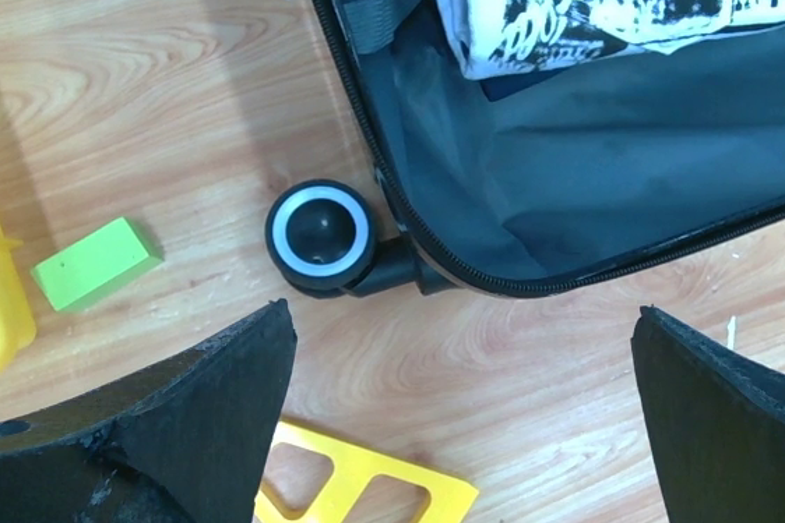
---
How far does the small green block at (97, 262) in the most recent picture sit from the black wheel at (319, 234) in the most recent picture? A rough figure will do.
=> Approximately 4 inches.
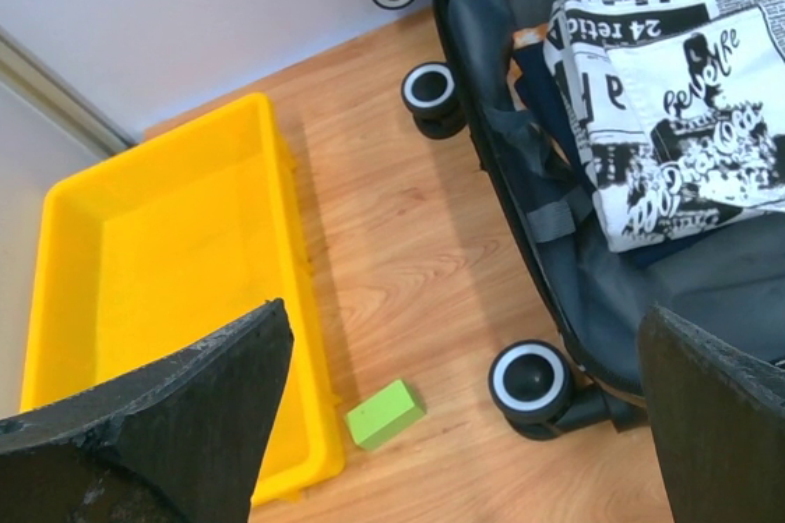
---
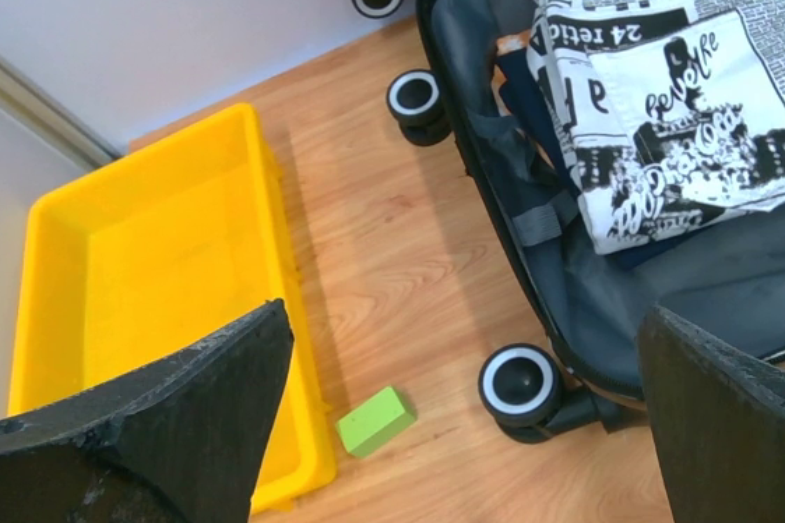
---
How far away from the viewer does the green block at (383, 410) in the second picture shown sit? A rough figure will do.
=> Roughly 17 inches.
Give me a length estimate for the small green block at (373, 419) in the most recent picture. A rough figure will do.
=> Roughly 2 inches at its longest.
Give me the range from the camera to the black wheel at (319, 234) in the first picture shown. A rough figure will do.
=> It's 12 inches away.
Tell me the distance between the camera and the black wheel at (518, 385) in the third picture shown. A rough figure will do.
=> Roughly 15 inches from the viewpoint.
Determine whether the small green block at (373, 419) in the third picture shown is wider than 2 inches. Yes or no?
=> no
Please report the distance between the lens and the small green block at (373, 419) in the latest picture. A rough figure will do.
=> It's about 17 inches away.
